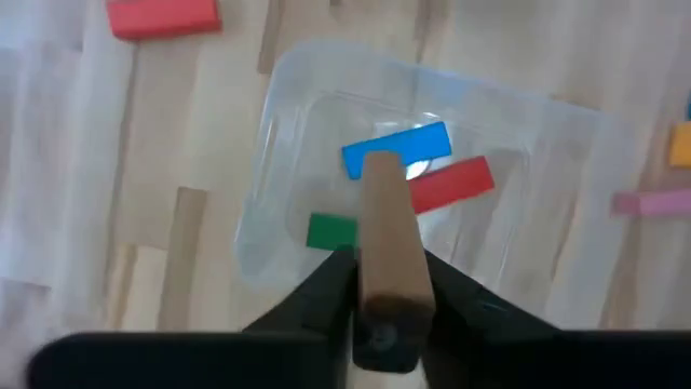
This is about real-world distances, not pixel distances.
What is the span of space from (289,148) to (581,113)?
0.226 meters

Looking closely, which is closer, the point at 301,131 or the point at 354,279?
the point at 354,279

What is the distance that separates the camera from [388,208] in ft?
0.326

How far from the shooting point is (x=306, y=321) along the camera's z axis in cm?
6.1

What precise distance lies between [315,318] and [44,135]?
0.315 m

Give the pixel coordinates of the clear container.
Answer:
(281, 141)

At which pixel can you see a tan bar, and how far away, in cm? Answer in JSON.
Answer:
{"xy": [387, 232], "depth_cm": 8.8}

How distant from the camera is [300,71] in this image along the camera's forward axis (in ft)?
0.866

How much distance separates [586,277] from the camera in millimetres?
280

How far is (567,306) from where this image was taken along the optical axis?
28.3cm

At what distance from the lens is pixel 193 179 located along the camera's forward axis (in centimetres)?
27.2

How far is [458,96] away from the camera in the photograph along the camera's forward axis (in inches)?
10.47

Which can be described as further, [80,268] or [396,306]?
[80,268]

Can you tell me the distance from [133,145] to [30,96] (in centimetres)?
8.4

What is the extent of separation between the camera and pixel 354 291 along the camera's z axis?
87mm

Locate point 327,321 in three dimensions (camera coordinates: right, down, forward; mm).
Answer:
(-4, 22, 62)

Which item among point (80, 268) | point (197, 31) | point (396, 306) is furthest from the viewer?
point (80, 268)

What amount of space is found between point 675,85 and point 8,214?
528 mm

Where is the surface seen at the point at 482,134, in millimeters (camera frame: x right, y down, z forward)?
(103, -49, 269)
